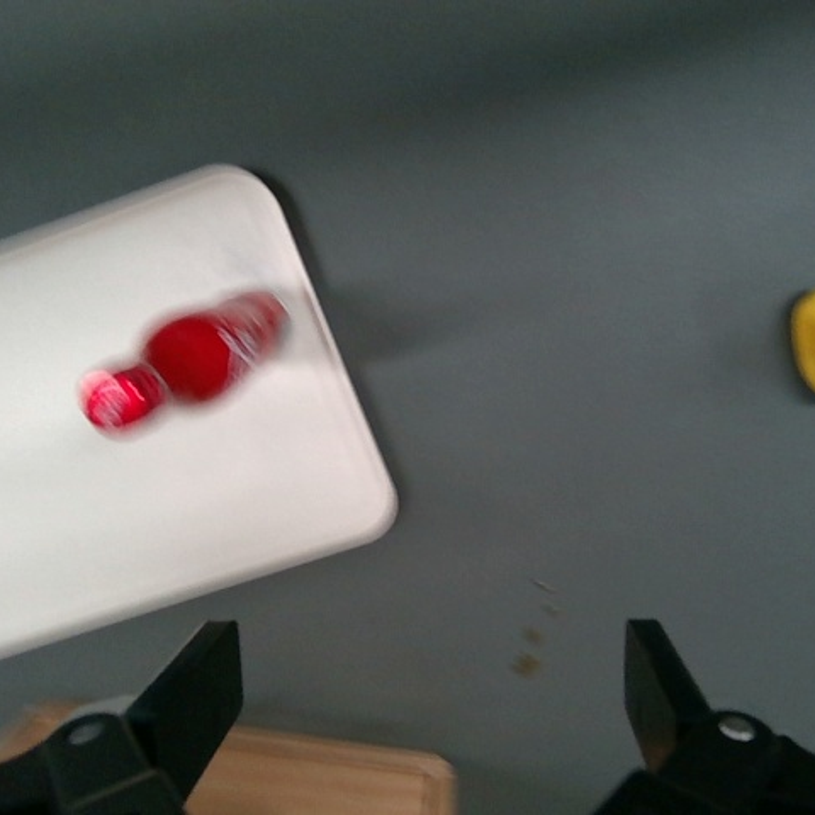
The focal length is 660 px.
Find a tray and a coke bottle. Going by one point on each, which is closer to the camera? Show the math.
Tray: at (68, 508), depth: about 46.7 cm
Coke bottle: at (194, 360), depth: about 30.7 cm
Comparison: 30.7 < 46.7
Answer: coke bottle
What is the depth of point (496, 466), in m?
0.47
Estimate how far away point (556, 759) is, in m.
0.55
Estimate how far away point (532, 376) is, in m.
0.45
